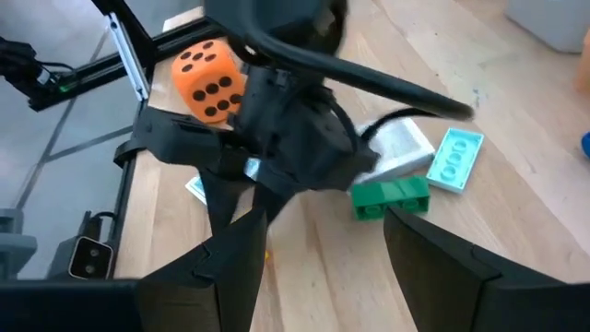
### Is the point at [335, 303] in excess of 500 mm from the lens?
no

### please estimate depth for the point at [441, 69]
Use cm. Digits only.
36.0

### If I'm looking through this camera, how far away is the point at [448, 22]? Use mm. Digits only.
408

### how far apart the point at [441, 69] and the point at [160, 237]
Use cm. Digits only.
38.7

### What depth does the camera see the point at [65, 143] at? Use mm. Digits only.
2103

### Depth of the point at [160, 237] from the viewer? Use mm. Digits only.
337

